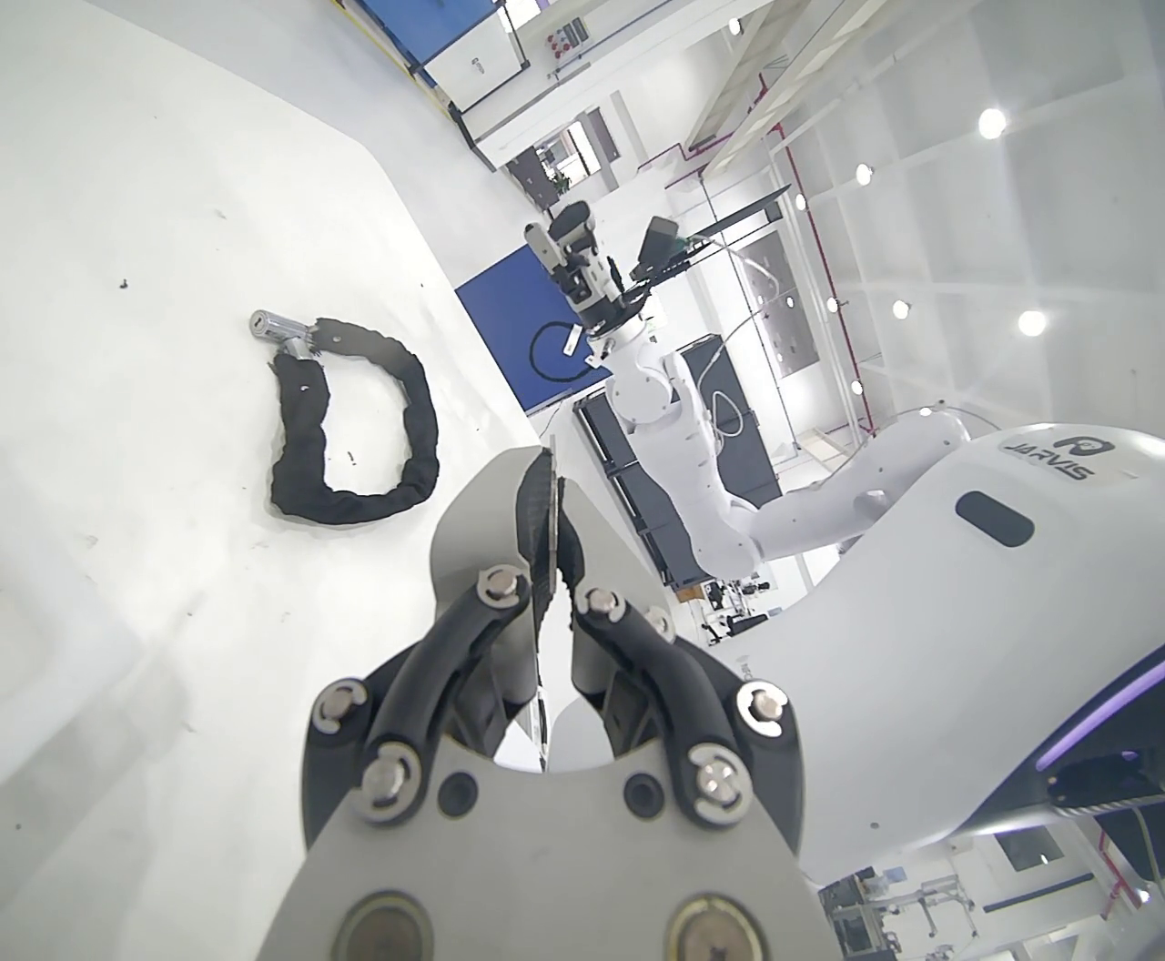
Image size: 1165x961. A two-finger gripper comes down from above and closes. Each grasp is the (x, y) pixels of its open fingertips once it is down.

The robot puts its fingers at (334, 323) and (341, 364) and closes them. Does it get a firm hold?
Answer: Yes

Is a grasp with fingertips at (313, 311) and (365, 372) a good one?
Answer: No

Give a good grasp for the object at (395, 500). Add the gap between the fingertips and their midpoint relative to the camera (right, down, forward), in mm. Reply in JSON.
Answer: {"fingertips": [[334, 316], [347, 372]], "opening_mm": 64, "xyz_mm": [-191, -128, 378]}

